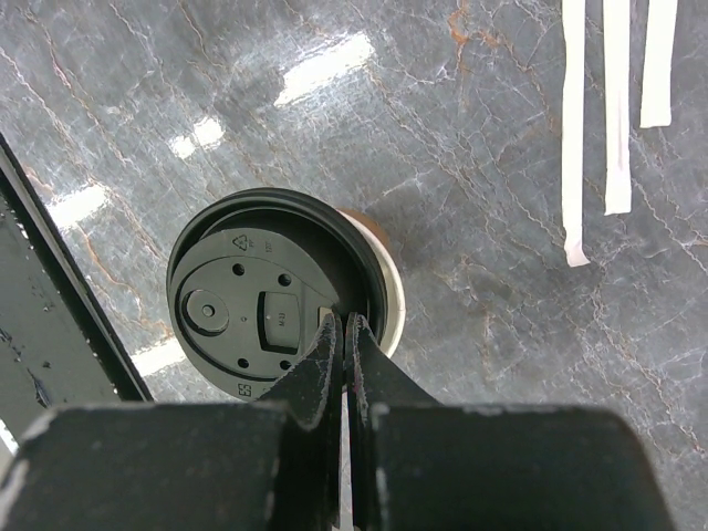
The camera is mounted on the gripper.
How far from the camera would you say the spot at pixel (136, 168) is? about 285 millimeters
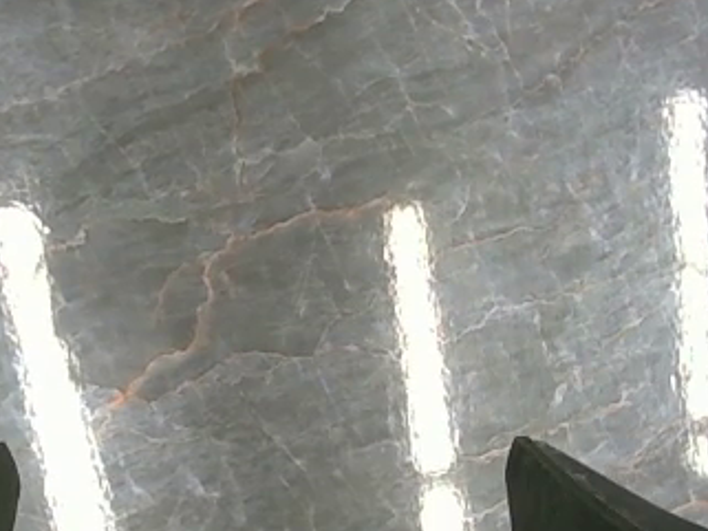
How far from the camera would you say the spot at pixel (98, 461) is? about 342 millimeters
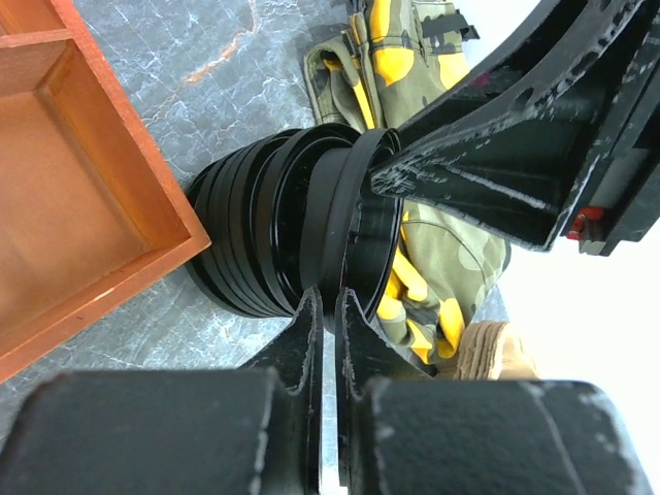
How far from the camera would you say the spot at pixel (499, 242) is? about 413 millimeters
